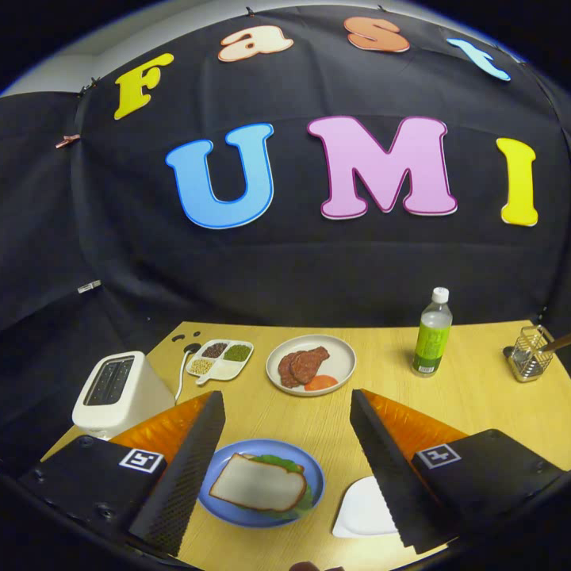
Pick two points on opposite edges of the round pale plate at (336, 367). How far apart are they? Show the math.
Actual span: about 20.0 cm
Edges: (267, 370), (355, 360)
Apparent span = sqrt((355 - 267)^2 + (370 - 360)^2) = 89 px
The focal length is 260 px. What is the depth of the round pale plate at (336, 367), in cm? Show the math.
Distance = focal length * actual span / apparent span = 260 * 20.0 / 89 = 58.4 cm
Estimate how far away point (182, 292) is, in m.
0.884
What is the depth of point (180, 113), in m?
0.540
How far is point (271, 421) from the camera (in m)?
0.437
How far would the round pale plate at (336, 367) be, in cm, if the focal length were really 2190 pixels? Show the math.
Distance = focal length * actual span / apparent span = 2190 * 20.0 / 89 = 492.1 cm
